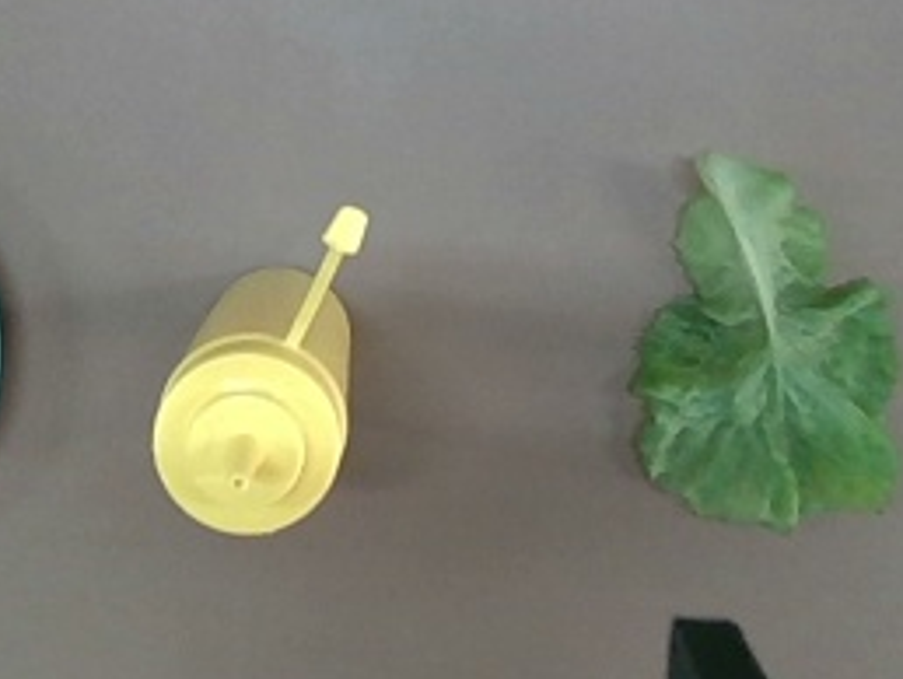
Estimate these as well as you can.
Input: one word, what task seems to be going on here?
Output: Unclear
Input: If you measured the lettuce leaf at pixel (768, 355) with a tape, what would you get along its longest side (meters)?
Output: My estimate is 0.155 m.
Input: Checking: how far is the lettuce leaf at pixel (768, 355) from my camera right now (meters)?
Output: It's 0.572 m away.
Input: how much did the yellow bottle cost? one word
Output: Unknown
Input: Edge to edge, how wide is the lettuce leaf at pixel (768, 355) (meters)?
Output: My estimate is 0.110 m.
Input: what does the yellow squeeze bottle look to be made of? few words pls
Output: Plastic, by the look of it
